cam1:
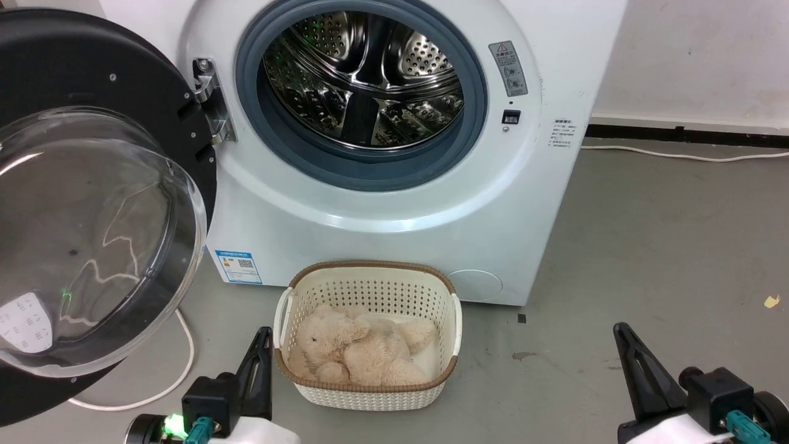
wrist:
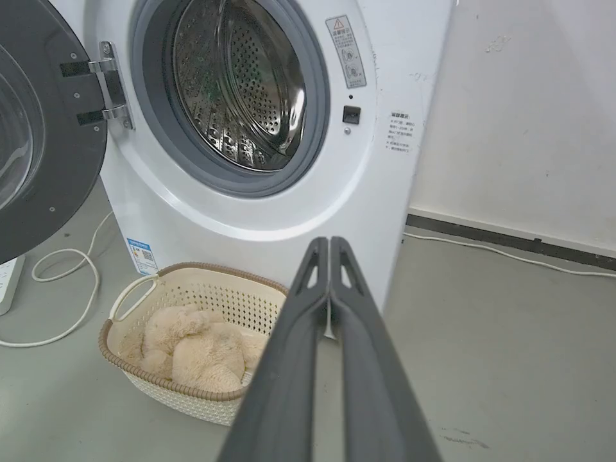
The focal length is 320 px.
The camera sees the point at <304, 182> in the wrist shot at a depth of four hundred ninety-five millimetres.
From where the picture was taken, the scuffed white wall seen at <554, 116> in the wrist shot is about seven hundred thirty-three millimetres away.
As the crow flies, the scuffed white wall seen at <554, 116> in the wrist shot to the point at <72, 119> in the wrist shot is one thousand eight millimetres.
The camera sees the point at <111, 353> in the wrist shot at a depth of four hundred ninety-one millimetres.
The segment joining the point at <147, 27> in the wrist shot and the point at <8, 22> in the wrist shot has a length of one hundred sixty-nine millimetres.
